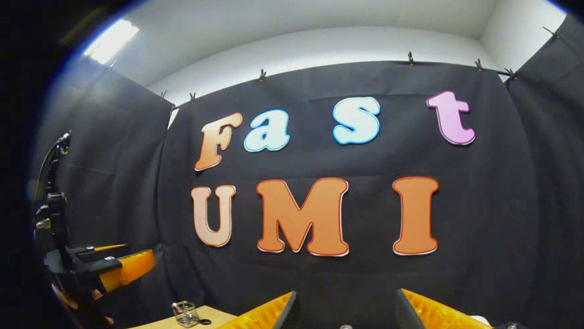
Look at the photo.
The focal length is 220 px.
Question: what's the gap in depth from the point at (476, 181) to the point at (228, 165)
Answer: 0.411 m.

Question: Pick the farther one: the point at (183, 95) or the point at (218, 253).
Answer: The point at (183, 95).

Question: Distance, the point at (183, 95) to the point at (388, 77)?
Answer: 1.677 m.

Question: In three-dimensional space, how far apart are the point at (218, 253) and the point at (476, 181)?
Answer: 1.170 m.

